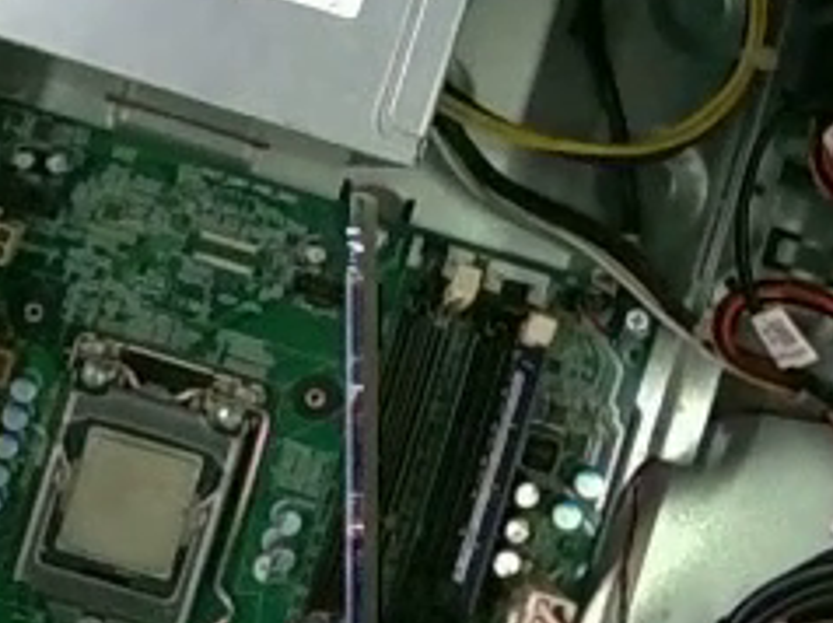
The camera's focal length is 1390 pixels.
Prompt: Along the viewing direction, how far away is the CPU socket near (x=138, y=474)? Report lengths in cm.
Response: 34.9

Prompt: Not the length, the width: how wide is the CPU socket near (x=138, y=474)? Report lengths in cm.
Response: 4.6

